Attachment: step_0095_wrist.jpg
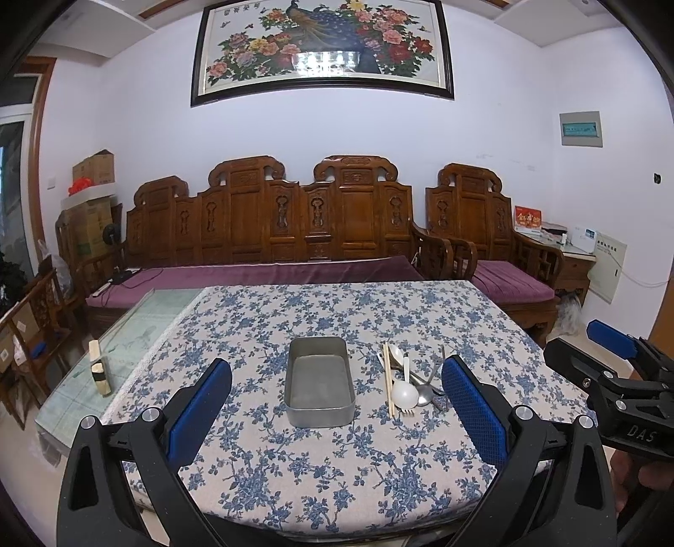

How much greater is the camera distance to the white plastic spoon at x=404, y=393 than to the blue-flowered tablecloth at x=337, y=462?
0.4ft.
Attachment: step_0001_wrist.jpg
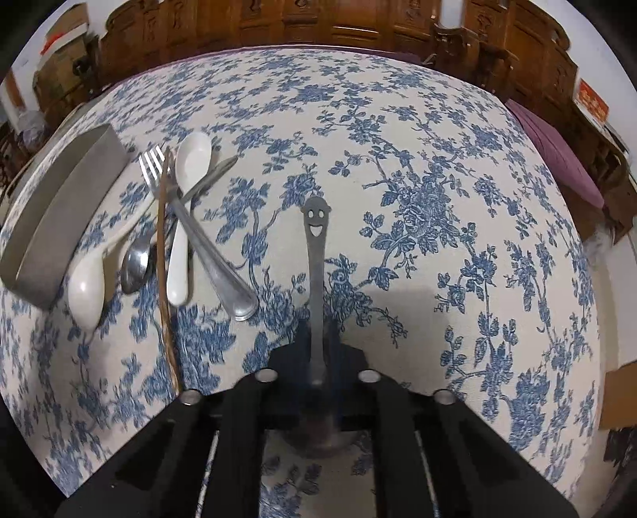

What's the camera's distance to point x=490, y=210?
0.6ft.
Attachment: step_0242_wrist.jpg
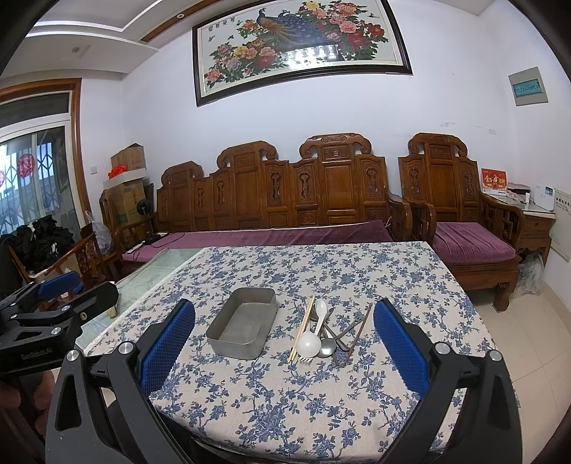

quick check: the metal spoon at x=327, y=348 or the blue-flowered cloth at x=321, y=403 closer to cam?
The blue-flowered cloth.
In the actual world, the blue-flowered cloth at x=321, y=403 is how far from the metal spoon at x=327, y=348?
0.4ft.
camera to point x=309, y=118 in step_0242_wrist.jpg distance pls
4.7ft.
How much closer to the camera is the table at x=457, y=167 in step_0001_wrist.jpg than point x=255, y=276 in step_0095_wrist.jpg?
3.8ft.
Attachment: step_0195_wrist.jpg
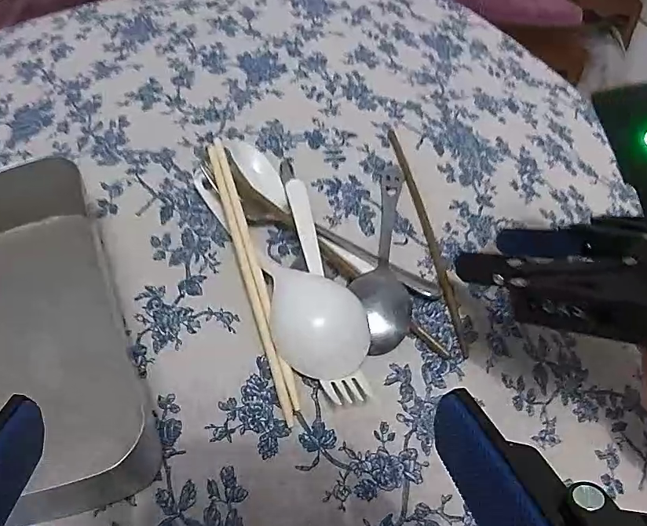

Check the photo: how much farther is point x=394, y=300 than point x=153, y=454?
0.3ft.
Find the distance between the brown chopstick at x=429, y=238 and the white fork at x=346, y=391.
0.4ft.
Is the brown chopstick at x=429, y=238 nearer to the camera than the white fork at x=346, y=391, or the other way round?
The white fork.
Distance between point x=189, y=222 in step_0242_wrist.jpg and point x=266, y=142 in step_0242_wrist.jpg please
3.2ft.
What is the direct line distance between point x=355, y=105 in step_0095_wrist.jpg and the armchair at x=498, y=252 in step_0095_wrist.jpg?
4.5ft.
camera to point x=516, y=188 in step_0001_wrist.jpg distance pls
0.6ft.
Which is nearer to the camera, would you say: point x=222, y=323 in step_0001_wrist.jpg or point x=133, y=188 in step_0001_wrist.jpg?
Point x=222, y=323 in step_0001_wrist.jpg.
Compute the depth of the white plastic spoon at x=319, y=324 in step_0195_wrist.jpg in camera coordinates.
0.8ft.
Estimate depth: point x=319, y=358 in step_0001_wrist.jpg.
0.3ft.
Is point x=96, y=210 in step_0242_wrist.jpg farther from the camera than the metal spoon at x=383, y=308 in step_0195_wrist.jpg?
Yes.
